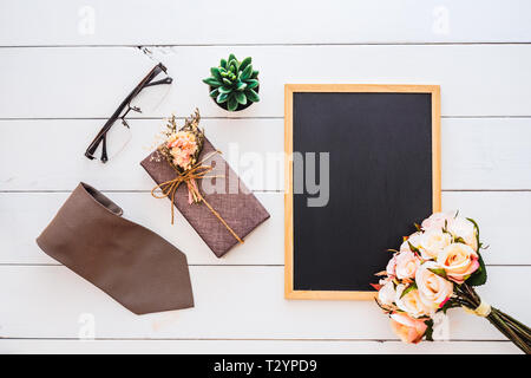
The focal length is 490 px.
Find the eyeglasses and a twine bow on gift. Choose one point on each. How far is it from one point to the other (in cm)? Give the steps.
Eyeglasses: pixel (130, 103), depth ~ 61.3 cm
Twine bow on gift: pixel (191, 189), depth ~ 59.4 cm
Offset in the image plane ~ 13.3 cm
Depth offset = 61.3 - 59.4 = 1.9 cm
Distance = sqrt(offset in the image plane**2 + depth offset**2) = sqrt(13.3**2 + 1.9**2) = 13.4 cm
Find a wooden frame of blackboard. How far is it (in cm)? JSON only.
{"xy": [289, 171], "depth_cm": 60.1}
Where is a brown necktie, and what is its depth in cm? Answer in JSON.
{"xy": [117, 254], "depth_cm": 59.8}
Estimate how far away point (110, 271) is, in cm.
60.0
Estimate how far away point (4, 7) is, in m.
0.618
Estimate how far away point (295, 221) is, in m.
0.603
